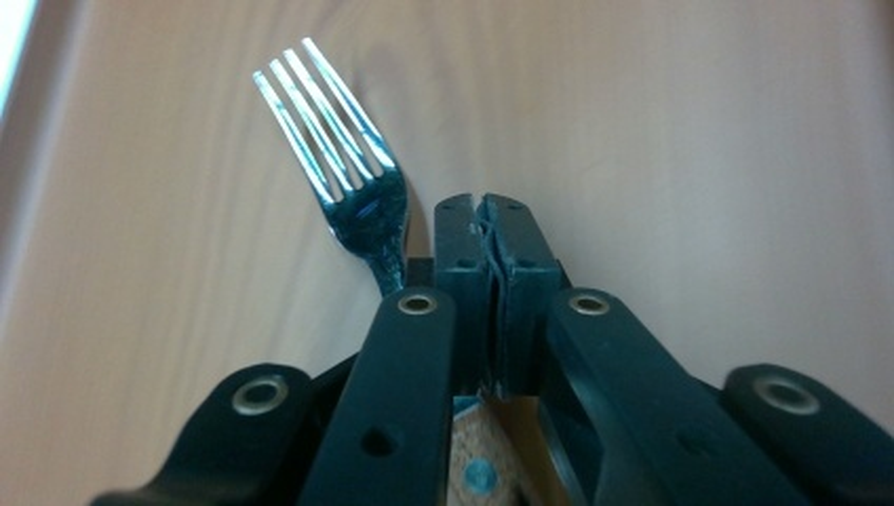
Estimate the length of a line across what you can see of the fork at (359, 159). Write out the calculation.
Real span ≈ 2.3 cm
Edges: (310, 185), (387, 146)
Span in the image = sqrt((387 - 310)^2 + (185 - 146)^2) = 86 px
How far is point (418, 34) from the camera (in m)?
0.133
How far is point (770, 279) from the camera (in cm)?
9.5
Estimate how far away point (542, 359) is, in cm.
8.1
